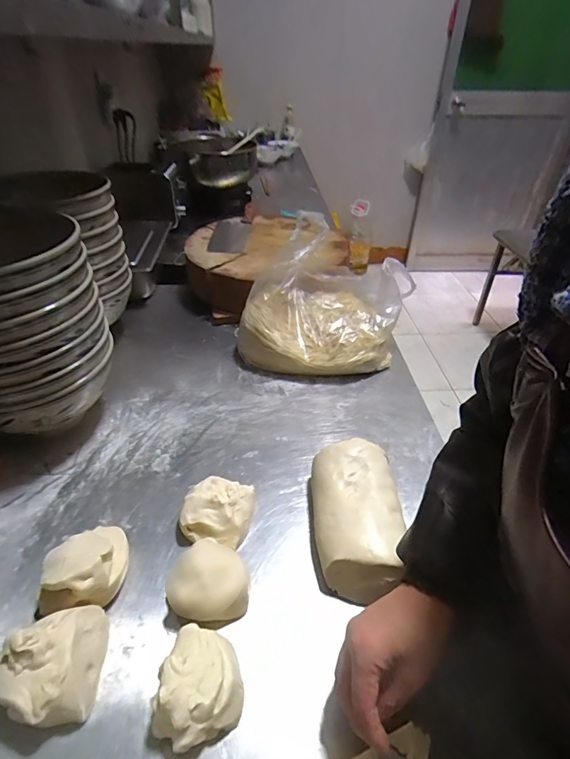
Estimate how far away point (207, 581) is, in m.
0.451
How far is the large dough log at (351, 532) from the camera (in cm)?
54.6
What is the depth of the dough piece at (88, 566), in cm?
48.7
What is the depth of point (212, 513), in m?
0.537
